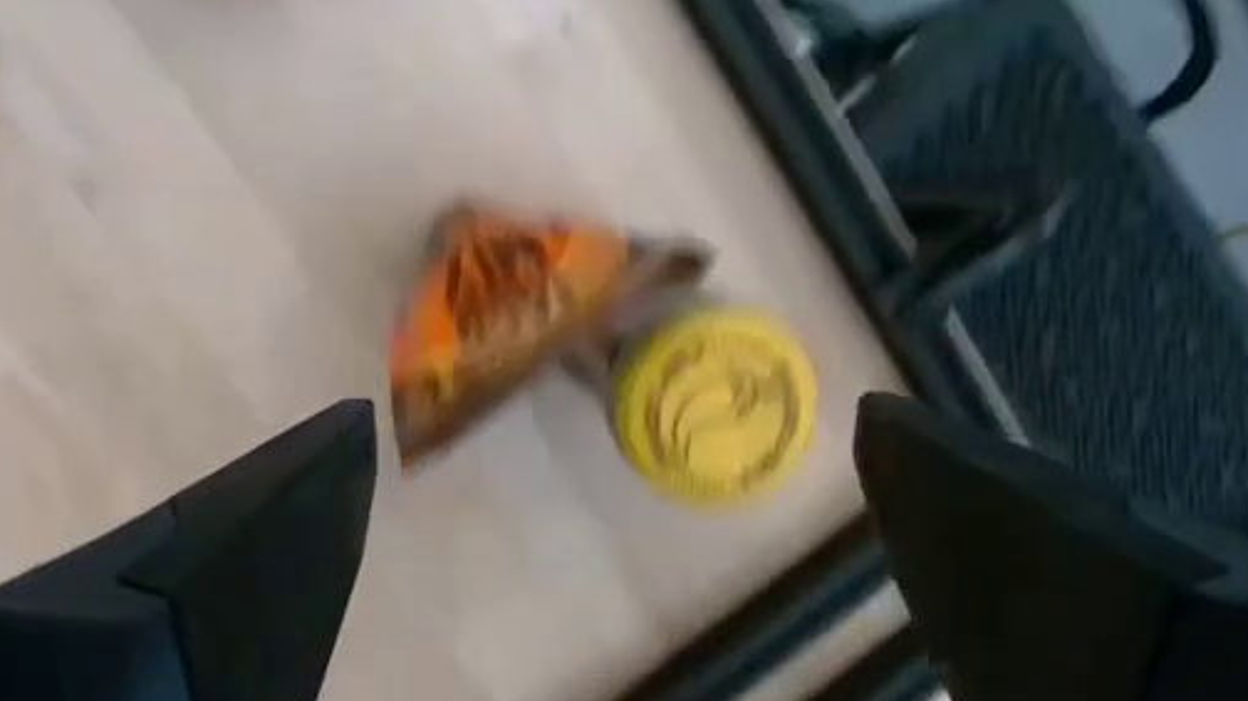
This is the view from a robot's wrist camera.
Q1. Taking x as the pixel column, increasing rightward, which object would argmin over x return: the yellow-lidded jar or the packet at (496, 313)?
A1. the packet

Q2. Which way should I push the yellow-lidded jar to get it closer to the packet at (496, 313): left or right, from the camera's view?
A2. left

